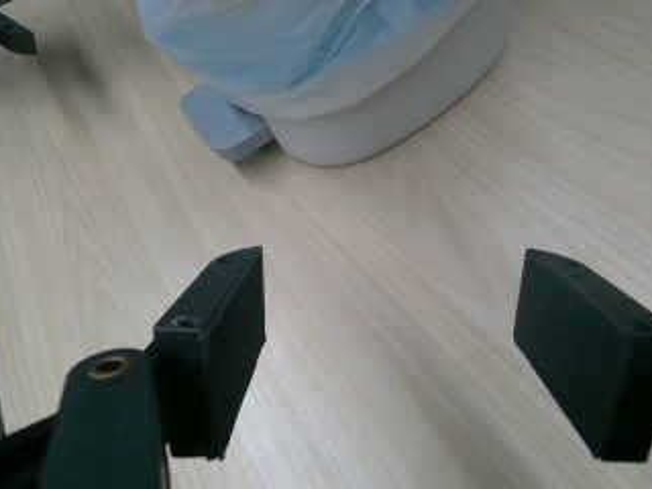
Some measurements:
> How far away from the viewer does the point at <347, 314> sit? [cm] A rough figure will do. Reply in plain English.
It's roughly 22 cm from the lens.
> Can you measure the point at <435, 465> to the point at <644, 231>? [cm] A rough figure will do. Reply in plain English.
~15 cm
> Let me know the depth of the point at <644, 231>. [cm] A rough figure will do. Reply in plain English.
That's 20 cm.
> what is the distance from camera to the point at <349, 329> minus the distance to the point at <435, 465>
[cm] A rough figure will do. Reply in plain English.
Depth difference is 4 cm.
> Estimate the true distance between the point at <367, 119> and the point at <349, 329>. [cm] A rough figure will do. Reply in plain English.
Estimated: 11 cm.
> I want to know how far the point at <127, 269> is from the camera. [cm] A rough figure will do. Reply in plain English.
Roughly 27 cm from the viewpoint.
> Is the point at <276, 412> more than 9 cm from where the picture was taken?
yes
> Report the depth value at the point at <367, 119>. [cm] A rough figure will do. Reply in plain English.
The depth is 23 cm.
